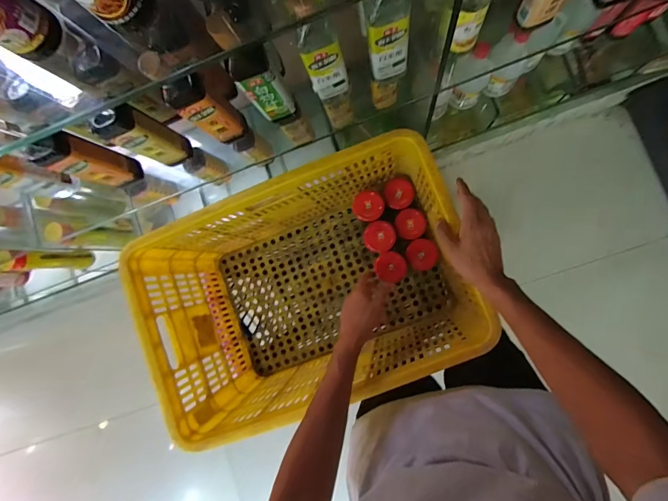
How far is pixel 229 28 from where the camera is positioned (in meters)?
0.45

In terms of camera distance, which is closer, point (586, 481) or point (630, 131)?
point (586, 481)

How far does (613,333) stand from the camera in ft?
4.34

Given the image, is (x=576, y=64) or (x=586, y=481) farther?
(x=576, y=64)

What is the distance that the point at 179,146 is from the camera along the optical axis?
0.68 meters

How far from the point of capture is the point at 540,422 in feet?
1.59

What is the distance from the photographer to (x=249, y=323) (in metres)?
1.07

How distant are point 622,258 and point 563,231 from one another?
21.7 cm

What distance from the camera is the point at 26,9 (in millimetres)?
369

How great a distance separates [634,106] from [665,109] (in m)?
0.09

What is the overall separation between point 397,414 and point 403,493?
0.678ft

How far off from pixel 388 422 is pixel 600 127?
4.496ft

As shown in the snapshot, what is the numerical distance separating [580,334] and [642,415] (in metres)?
1.32

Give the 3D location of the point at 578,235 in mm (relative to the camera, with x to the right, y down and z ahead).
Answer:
(979, -63, 1380)

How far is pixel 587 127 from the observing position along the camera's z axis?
1292 mm

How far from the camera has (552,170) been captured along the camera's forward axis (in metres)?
1.40

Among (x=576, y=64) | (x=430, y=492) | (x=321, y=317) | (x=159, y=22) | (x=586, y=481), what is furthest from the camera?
(x=576, y=64)

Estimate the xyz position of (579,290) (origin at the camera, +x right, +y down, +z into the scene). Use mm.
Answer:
(986, 158, 1393)

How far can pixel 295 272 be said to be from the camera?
36.09 inches

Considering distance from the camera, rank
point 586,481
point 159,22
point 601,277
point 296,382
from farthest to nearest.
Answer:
point 601,277
point 296,382
point 159,22
point 586,481

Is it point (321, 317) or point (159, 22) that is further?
point (321, 317)

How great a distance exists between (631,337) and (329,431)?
1.38 m

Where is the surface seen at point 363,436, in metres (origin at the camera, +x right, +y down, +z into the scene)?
(0.045, 0.284, 0.551)
